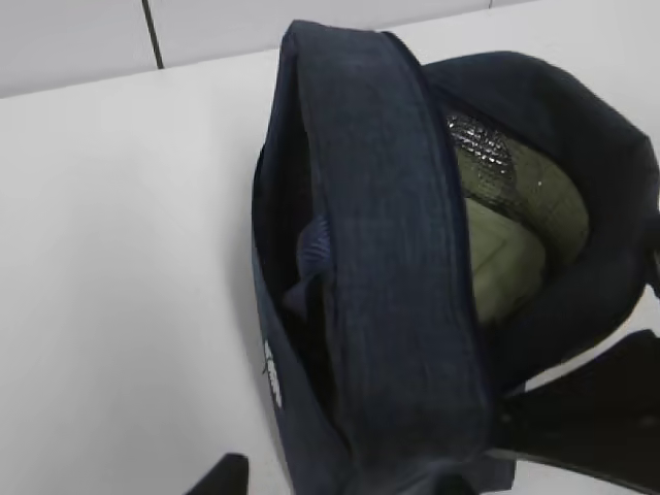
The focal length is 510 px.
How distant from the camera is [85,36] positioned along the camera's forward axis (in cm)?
48.0

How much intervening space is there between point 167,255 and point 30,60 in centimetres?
24.4

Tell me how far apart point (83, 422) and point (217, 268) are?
137mm

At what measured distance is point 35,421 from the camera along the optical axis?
1.076 ft

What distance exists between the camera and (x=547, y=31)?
0.627 metres

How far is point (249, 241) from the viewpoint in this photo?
42.0 cm

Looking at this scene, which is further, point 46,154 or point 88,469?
point 46,154

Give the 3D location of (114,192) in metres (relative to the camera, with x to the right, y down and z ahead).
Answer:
(-0.187, -0.034, 0.443)

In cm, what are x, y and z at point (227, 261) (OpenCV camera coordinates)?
(-8.3, 2.4, 40.7)

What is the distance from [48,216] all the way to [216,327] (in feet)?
0.586

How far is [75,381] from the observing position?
1.132 feet

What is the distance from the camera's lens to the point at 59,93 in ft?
1.681

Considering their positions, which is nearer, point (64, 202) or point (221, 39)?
point (64, 202)

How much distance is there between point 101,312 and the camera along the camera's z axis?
37.5cm

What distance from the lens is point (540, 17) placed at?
0.646 m

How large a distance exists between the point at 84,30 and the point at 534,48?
487 millimetres

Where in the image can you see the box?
(504,258)

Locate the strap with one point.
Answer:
[392,258]
